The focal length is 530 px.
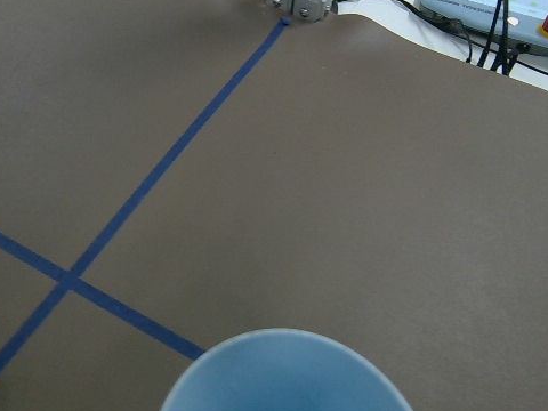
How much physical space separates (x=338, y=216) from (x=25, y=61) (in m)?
0.336

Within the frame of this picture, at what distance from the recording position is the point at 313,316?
1.205ft

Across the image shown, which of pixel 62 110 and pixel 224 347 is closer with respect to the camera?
pixel 224 347

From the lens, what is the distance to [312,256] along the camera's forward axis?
396 millimetres

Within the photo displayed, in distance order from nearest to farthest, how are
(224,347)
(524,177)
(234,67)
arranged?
1. (224,347)
2. (524,177)
3. (234,67)

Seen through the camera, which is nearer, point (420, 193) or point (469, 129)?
point (420, 193)

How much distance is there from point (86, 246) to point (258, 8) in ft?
1.084

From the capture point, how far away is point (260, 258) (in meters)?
0.390

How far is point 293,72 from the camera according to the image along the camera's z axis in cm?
51.6

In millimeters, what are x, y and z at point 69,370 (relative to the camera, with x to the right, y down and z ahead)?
(-131, 106, 329)

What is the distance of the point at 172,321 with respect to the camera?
0.355m

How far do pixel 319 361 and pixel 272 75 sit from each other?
0.390 m

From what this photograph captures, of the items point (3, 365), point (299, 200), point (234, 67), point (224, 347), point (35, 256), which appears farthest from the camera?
point (234, 67)

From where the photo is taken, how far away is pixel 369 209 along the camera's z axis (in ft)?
1.398

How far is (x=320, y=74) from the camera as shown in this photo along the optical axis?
51.7 cm

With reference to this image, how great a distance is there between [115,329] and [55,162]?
0.161 m

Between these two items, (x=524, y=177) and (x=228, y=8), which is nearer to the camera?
(x=524, y=177)

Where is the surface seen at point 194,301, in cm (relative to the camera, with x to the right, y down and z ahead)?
(-5.5, 6.7, 36.5)

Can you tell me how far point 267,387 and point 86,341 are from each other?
21.7 centimetres

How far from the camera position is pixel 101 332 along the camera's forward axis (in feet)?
1.134

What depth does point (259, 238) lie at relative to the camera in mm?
401

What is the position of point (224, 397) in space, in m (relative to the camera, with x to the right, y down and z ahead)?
(-0.015, 0.058, 0.158)

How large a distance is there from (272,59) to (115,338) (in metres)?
0.312
